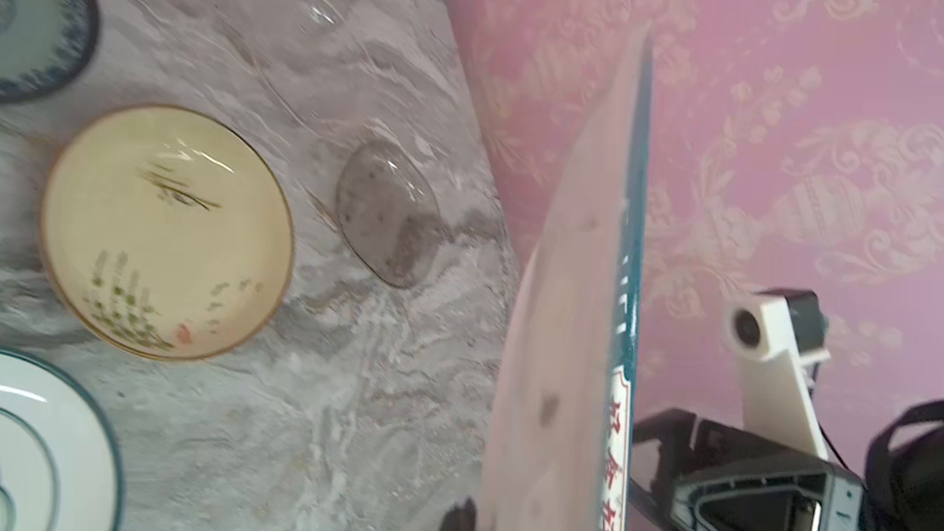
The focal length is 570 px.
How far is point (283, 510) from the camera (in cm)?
45.6
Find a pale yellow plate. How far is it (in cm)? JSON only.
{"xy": [166, 227], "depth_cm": 43.2}
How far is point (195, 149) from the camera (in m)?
0.454
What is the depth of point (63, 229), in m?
0.365
